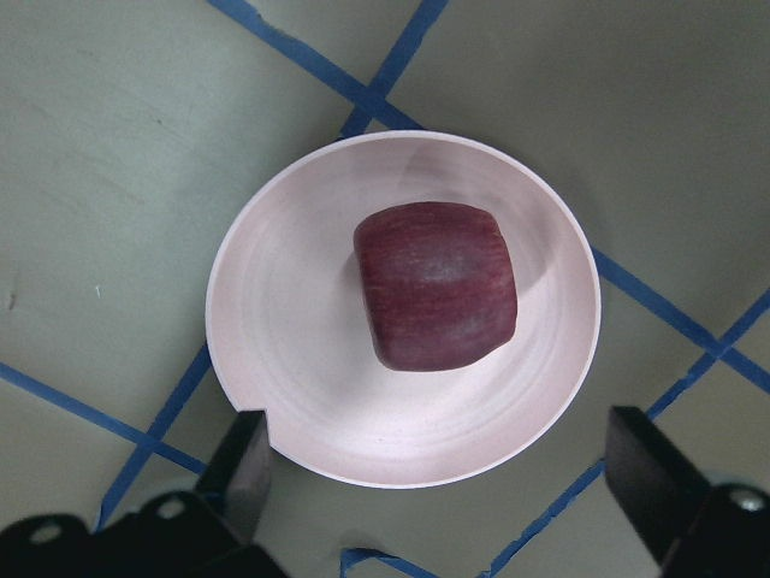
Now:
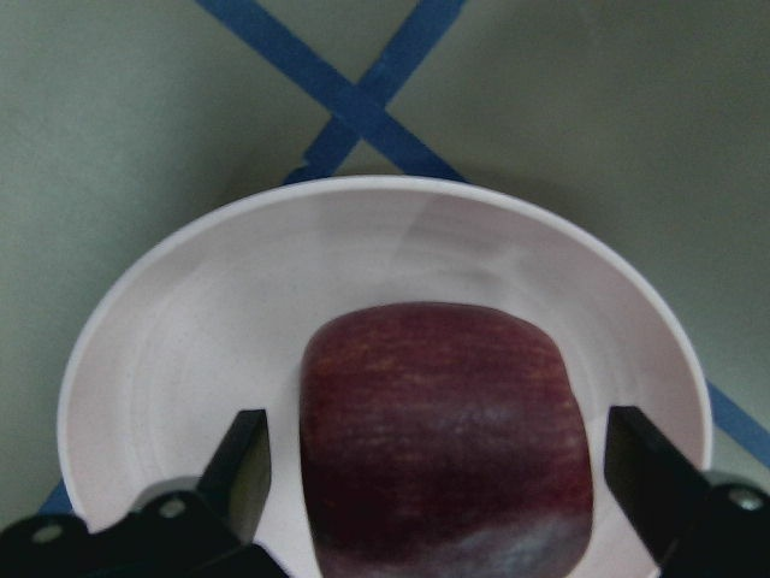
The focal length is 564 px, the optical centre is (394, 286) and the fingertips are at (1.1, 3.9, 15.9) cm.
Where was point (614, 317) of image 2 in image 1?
[531, 209]
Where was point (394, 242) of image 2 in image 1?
[397, 178]
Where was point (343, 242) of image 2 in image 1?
[367, 180]
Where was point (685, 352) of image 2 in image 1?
[573, 224]
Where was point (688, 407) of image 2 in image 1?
[582, 262]
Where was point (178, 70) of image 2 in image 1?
[267, 88]
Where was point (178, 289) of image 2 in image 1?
[271, 218]
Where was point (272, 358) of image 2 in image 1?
[328, 261]
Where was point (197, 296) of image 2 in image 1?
[282, 223]
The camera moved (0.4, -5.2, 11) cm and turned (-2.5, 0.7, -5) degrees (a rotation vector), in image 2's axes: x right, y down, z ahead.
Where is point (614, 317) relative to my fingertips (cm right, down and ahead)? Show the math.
In image 1: (531, 209)
Lens distortion: small
Corrected for the turn = (531, 209) rotated by (2.5, -0.7, 5) degrees = (532, 196)
Disparity in y = 196 - 317 = -121 px
Pixels from centre = 196 - 286 = -90 px
Depth = (focal length × move down - pixels from centre × move ahead) / disparity = (564 × (-5.2) - (-90) × 11) / (-121) = (-2932.8 - (-990)) / (-121) = -1942.8 / (-121) = 16.1 cm
Right of the camera = (x - centre x) × depth / focal length = (614 - 394) × 16.1 / 564 = 6.3 cm
Down from the camera = (y - centre y) × depth / focal length = (317 - 286) × 16.1 / 564 = 0.9 cm
From the fingertips = (right, down, depth) - fingertips = (6.3, 0.9, 16.1) - (1.1, 3.9, 15.9) = (5.2, -3.0, 0.2) cm
Is that point where the fingertips would close? no
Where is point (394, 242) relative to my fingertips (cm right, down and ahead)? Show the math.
In image 1: (397, 178)
Lens distortion: small
Corrected for the turn = (397, 178) rotated by (2.5, -0.7, 5) degrees = (401, 153)
Disparity in y = 153 - 242 = -89 px
Pixels from centre = 153 - 286 = -133 px
Depth = (focal length × move down - pixels from centre × move ahead) / disparity = (564 × (-5.2) - (-133) × 11) / (-89) = (-2932.8 - (-1463)) / (-89) = -1469.8 / (-89) = 16.5 cm
Right of the camera = (x - centre x) × depth / focal length = (394 - 394) × 16.5 / 564 = 0.0 cm
Down from the camera = (y - centre y) × depth / focal length = (242 - 286) × 16.5 / 564 = -1.3 cm
From the fingertips = (right, down, depth) - fingertips = (0.0, -1.3, 16.5) - (1.1, 3.9, 15.9) = (-1.1, -5.2, 0.6) cm
Is that point where the fingertips would close? no
